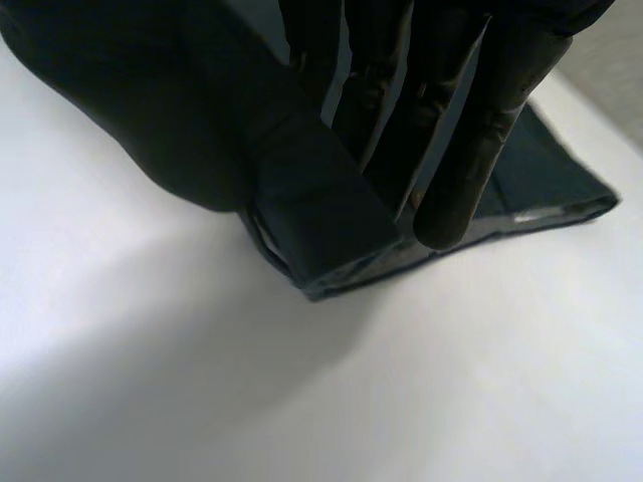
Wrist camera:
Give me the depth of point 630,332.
About 279 millimetres.
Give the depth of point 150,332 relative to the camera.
About 150 millimetres.
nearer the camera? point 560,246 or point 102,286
Point 102,286.
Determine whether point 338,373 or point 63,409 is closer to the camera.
Point 63,409.
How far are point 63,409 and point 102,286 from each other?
About 44 millimetres.
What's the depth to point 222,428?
About 141 millimetres.
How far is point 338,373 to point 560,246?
About 232 millimetres.
